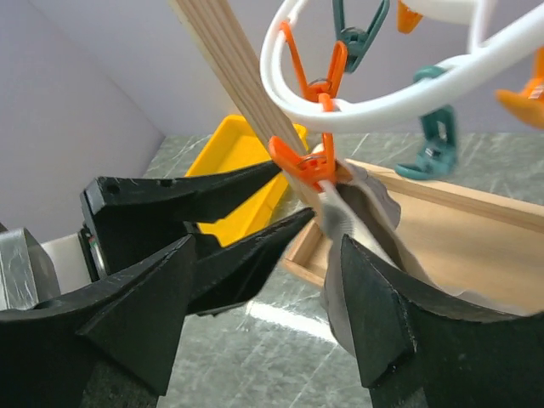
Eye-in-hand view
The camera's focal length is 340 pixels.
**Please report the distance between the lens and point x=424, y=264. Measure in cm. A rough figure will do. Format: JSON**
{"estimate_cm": 52}

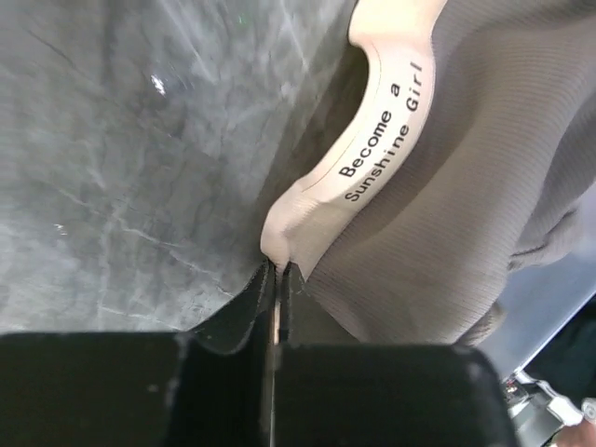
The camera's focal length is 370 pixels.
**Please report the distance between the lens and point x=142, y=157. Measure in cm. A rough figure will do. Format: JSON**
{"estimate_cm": 11}

